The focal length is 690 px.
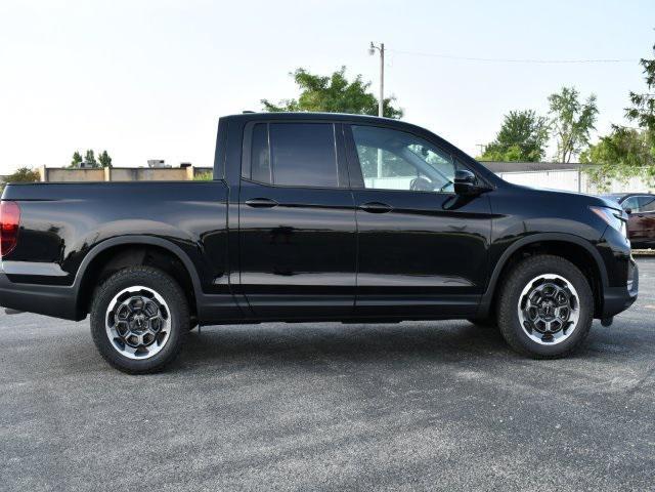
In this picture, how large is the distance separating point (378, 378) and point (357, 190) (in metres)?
1.42

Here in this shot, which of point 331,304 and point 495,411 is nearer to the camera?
point 495,411

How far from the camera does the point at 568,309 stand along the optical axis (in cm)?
547

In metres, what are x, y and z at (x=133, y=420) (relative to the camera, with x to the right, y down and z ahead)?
(-1.16, 1.04, 4.13)

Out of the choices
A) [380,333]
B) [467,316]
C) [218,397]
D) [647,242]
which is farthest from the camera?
[647,242]

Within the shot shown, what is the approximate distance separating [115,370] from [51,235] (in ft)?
3.74

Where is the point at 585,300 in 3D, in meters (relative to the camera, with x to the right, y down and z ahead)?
(2.03, 0.43, 5.44)

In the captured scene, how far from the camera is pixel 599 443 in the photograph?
3.68m

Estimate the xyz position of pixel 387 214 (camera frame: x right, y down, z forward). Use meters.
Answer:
(0.45, -0.24, 5.25)

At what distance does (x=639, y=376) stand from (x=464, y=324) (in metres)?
2.26

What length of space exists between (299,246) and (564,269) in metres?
2.10

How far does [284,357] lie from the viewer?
226 inches

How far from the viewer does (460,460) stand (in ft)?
11.3

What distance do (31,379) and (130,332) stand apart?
805 mm

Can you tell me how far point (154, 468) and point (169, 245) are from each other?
6.71ft

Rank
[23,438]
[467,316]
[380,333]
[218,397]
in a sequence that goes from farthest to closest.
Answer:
1. [380,333]
2. [467,316]
3. [218,397]
4. [23,438]

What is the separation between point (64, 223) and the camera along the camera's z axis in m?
5.07

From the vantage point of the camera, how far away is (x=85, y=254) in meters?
5.08

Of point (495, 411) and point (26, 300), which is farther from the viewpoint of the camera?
point (26, 300)

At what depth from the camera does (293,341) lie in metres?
6.37

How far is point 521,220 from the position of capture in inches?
213

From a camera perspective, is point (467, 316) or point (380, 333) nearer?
point (467, 316)

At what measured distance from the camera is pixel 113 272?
5.34 meters
